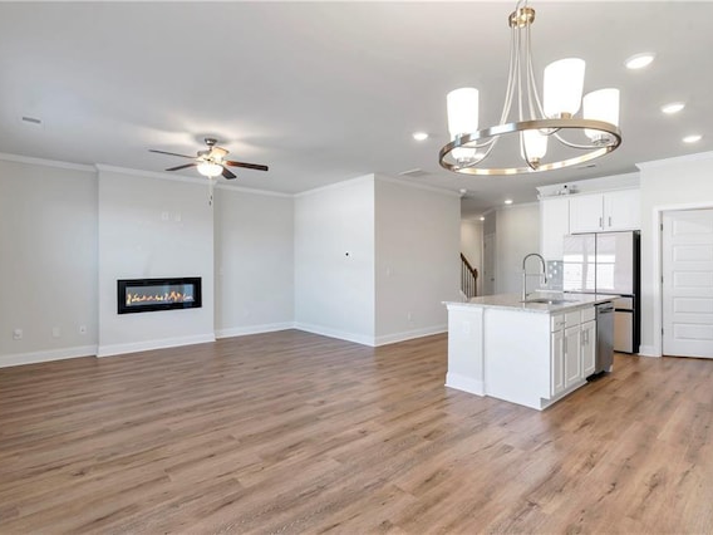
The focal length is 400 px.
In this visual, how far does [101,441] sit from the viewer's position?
297cm

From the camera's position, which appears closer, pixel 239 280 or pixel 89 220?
pixel 89 220

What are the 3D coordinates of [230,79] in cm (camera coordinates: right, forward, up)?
(-98, 302, 145)

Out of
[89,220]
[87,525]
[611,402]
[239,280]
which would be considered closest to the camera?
[87,525]

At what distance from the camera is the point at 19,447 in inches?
113

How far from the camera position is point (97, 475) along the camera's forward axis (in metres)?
2.50

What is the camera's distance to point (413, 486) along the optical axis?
7.87 feet

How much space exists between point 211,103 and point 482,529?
12.0 ft

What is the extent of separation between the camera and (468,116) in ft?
6.71

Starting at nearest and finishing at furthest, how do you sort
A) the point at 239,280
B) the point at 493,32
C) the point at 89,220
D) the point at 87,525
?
the point at 87,525 → the point at 493,32 → the point at 89,220 → the point at 239,280

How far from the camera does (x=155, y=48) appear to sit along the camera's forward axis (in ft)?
8.39

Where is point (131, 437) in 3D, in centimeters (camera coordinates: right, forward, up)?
(-176, 304, -133)

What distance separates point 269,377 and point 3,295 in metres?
3.79

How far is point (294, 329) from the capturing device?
7.89 m

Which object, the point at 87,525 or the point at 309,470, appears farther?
the point at 309,470

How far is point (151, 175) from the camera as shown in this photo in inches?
240

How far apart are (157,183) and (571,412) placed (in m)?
6.27

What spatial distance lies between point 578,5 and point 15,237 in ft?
21.7

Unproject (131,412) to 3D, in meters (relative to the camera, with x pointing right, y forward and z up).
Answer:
(-2.06, 3.55, -1.32)

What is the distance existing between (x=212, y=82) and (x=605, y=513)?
380 cm

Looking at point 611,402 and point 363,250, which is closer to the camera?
point 611,402

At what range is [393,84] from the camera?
315cm

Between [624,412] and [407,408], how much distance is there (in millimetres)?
1900
